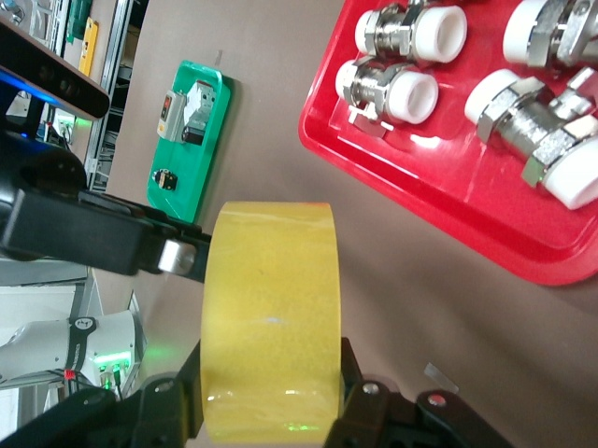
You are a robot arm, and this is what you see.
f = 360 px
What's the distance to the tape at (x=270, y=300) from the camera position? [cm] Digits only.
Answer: 12.8
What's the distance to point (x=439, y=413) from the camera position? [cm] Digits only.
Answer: 10.1
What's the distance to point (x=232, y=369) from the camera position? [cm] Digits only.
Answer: 12.5
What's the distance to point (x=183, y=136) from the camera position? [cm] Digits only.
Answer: 66.5
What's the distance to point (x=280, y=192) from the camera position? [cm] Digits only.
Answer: 50.3
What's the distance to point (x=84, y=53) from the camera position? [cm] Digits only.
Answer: 207.2
